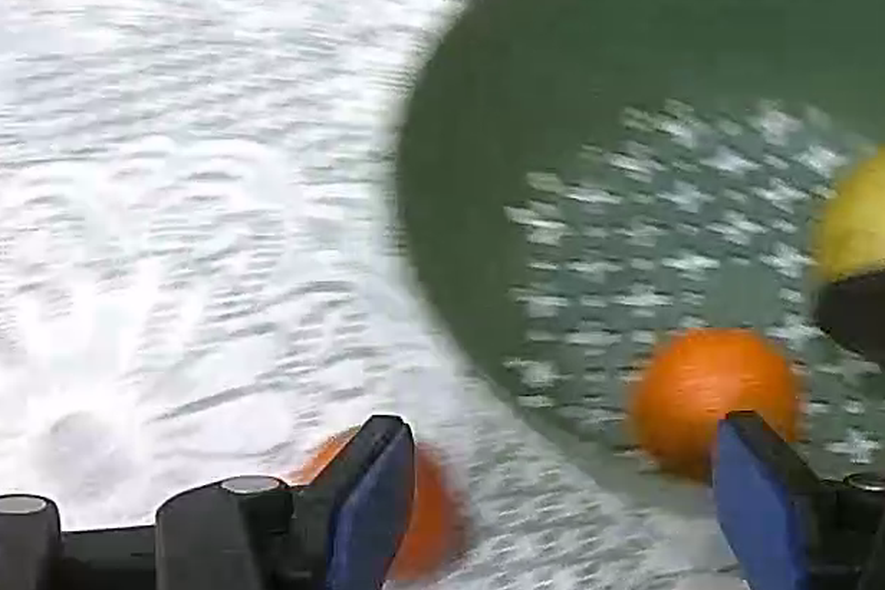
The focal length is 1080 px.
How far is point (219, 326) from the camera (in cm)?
34.5
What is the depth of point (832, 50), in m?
0.351
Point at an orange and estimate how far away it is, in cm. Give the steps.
Location: (703, 375)
Edge pixels: (634, 434), (787, 360)
Apparent span = sqrt((787 - 634)^2 + (434 - 360)^2) = 170 px
Real span ≈ 4.5 cm
Depth = focal length * real span / apparent span = 1080 * 4.5 / 170 = 28.6 cm
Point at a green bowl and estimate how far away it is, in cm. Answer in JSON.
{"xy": [624, 141], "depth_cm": 36.8}
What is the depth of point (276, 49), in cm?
41.8
